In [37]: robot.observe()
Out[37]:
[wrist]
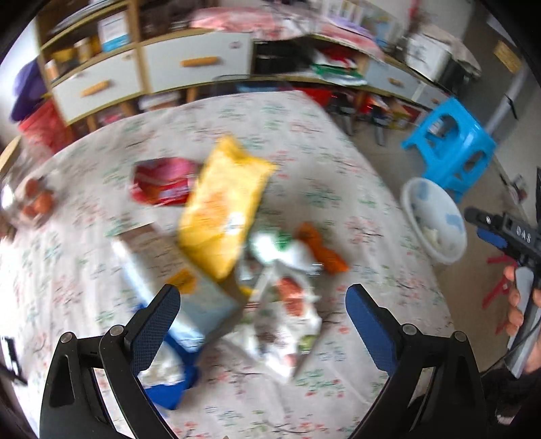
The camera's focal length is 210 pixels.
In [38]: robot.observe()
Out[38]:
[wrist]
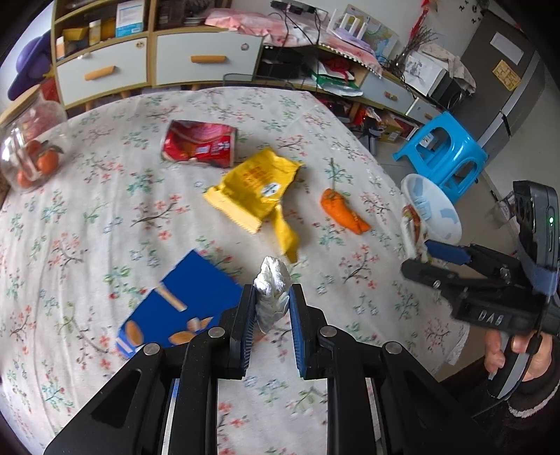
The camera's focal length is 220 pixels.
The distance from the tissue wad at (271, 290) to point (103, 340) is 14.6cm.
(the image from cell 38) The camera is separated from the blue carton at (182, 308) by 13.5cm.
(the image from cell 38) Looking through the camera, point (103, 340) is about 11.6cm away.
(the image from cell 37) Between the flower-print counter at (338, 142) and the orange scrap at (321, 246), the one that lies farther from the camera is the flower-print counter.
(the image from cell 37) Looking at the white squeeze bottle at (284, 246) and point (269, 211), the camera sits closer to the white squeeze bottle at (284, 246).
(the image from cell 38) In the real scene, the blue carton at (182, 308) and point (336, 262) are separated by 15.1cm, point to point.
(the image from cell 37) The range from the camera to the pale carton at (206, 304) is 15.3cm.
